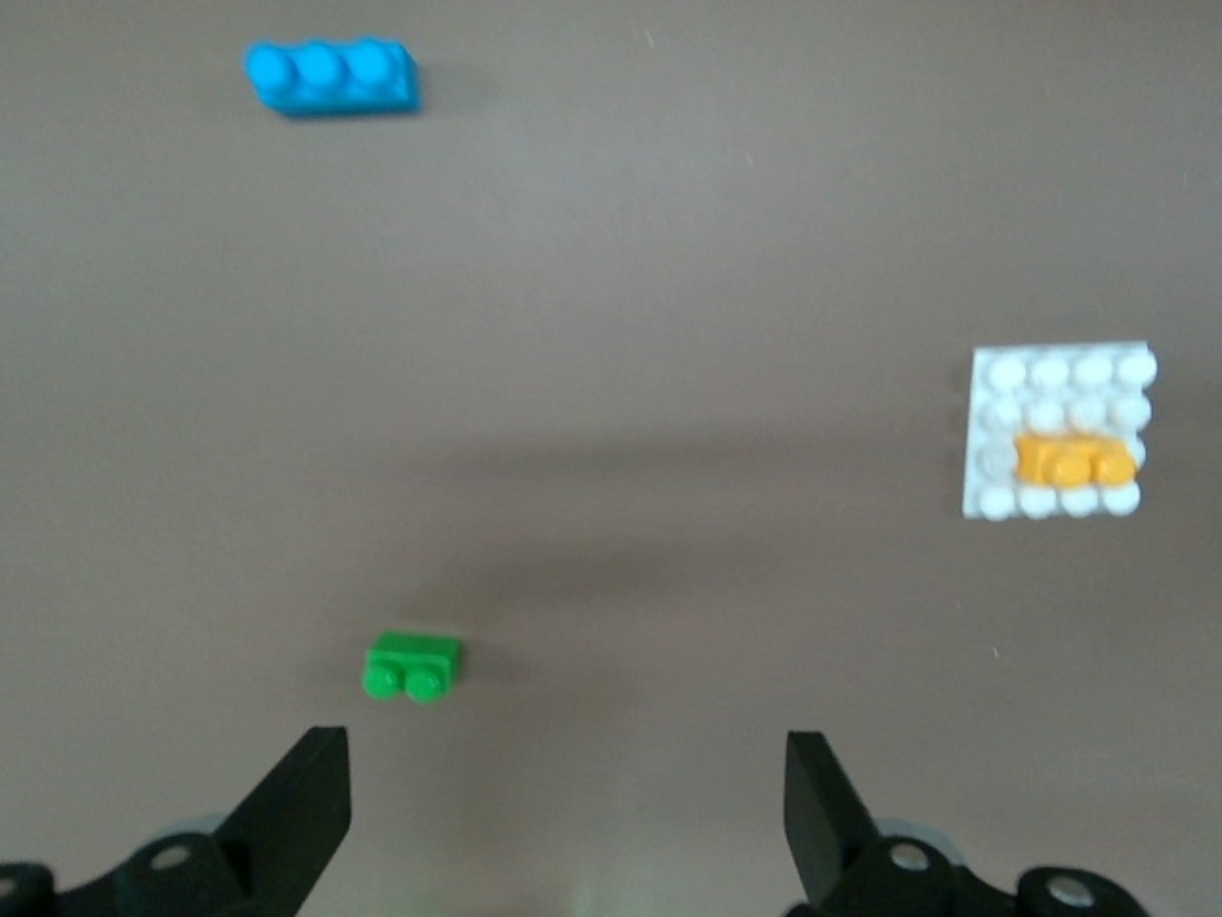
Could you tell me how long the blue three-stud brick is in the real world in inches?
Approx. 3.9 inches
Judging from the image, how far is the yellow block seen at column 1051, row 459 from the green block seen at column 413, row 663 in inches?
Approx. 19.3 inches
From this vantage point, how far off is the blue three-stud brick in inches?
Approx. 18.1 inches
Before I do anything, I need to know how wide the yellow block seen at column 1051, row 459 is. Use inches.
Approx. 1.5 inches
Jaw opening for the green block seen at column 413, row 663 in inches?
Approx. 2.7 inches
